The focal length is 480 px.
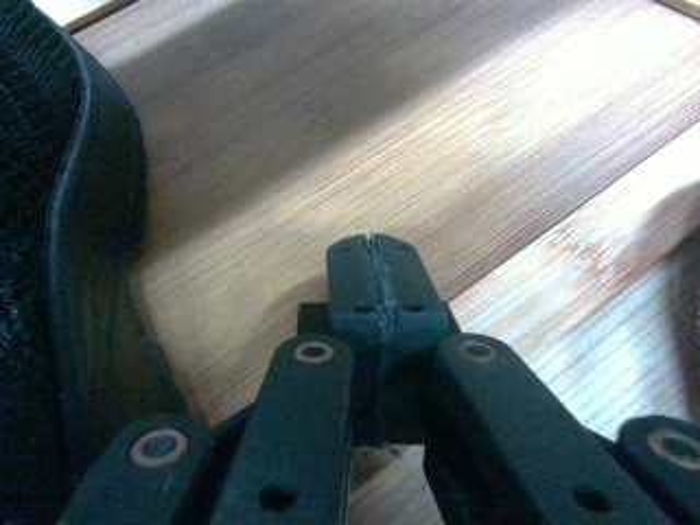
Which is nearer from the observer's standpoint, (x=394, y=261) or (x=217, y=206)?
(x=394, y=261)

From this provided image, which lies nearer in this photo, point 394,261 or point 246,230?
point 394,261

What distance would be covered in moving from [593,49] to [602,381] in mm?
106

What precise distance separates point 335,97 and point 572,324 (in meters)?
0.100

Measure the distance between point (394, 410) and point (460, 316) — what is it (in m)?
0.038

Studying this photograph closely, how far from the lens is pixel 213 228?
0.137m

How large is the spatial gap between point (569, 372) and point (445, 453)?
53 millimetres

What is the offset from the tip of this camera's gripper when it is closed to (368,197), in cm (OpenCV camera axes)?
(0.2, -2.6, 2.2)

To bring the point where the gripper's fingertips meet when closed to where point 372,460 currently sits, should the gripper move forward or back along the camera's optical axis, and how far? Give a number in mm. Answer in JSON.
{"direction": "back", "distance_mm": 25}

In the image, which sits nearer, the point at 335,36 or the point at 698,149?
the point at 698,149

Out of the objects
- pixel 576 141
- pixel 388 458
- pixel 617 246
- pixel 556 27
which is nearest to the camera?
pixel 388 458

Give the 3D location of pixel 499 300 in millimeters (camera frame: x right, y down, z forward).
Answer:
(35, 9, 114)

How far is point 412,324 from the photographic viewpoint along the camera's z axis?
0.254 ft

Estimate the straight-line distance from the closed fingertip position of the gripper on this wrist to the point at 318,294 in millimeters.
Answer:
14

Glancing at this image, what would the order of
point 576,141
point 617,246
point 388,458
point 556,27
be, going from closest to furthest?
point 388,458 → point 617,246 → point 576,141 → point 556,27

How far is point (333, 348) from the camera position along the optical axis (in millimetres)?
72

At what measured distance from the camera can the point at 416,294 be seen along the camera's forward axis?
0.270ft

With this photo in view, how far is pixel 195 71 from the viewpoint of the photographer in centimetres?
17.3

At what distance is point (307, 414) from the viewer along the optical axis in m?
0.058

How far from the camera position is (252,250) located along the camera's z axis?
0.132m

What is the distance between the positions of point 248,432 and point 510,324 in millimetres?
76

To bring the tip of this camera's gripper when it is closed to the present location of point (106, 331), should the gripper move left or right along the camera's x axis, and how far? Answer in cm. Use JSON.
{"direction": "left", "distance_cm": 5.2}

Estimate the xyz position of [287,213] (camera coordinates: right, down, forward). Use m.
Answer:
(-0.018, -0.014, 0.136)

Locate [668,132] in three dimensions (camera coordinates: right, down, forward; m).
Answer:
(0.087, -0.036, 0.134)

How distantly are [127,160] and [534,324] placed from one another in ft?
0.389

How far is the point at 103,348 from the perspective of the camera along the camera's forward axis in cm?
8.9

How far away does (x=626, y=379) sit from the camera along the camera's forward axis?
0.107m
